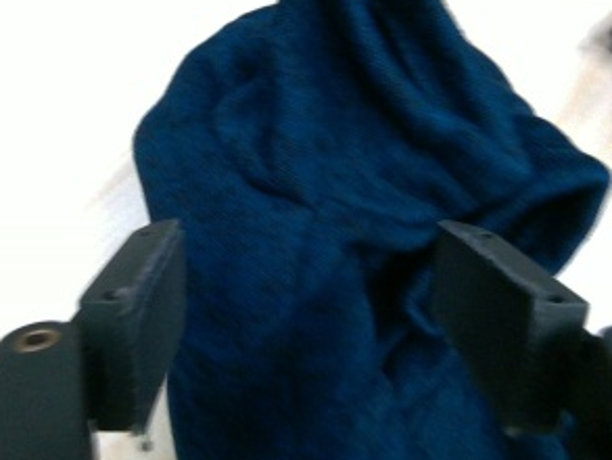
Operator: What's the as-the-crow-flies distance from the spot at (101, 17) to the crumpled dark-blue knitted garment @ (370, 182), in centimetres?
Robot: Somewhere around 18.9 centimetres.
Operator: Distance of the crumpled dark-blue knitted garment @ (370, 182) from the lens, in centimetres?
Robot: About 20.0 centimetres from the camera.
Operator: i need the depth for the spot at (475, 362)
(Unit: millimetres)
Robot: I'd estimate 90 millimetres.
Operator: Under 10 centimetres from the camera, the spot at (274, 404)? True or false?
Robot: False
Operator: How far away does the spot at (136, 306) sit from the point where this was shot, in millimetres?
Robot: Looks like 69 millimetres.
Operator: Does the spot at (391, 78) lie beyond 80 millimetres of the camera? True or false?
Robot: True
